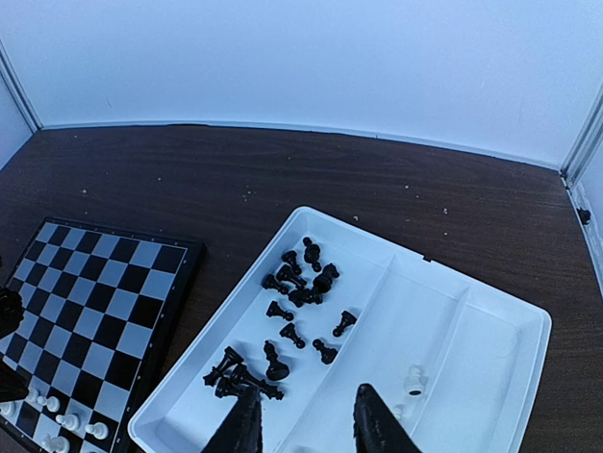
> Distance to the spot at pixel (38, 344) exceeds distance to the spot at pixel (522, 404) by how much?
(A) 2 centimeters
(B) 4 centimeters
(C) 1 centimeter
(D) 7 centimeters
D
> Let me know the depth of the spot at pixel (88, 438).
(A) 21 centimeters
(B) 11 centimeters
A
> depth of the spot at pixel (173, 286)
(A) 31 centimeters
(B) 20 centimeters
A
> How far away from the viewer does the spot at pixel (38, 249) sit?
(A) 9 centimeters
(B) 35 centimeters
(C) 18 centimeters
(D) 5 centimeters
B
> In the actual world, the spot at pixel (88, 438) is how far from the spot at pixel (38, 249)?
(A) 27 centimeters
(B) 49 centimeters
A
> Compute the depth difference, the spot at pixel (48, 216) minus the spot at pixel (527, 9).
(A) 18 centimeters
(B) 10 centimeters
B
> What's the as-the-crow-flies distance from the spot at pixel (48, 216) to the spot at pixel (522, 404)?
(A) 28 centimeters
(B) 60 centimeters
B
